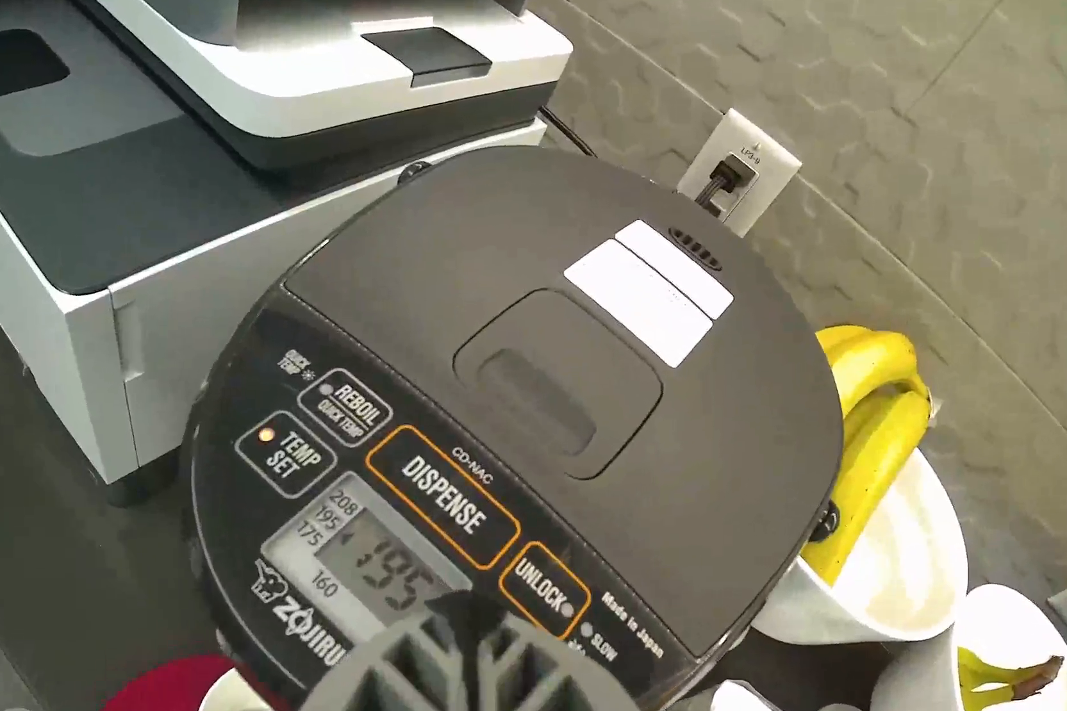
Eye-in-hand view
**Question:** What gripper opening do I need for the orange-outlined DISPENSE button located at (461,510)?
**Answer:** 1.7 cm

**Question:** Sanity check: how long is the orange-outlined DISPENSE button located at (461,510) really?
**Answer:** 4.4 cm

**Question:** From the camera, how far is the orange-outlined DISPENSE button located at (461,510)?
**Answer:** 16.4 cm

